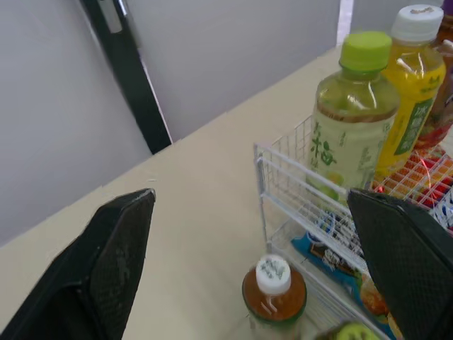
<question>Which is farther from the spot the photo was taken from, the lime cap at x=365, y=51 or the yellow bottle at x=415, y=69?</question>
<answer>The yellow bottle is more distant.</answer>
